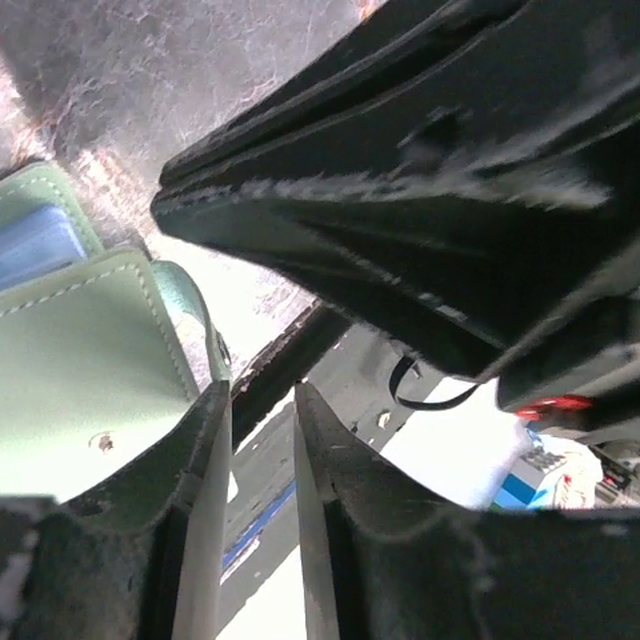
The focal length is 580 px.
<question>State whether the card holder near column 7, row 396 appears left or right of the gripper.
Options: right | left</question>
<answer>left</answer>
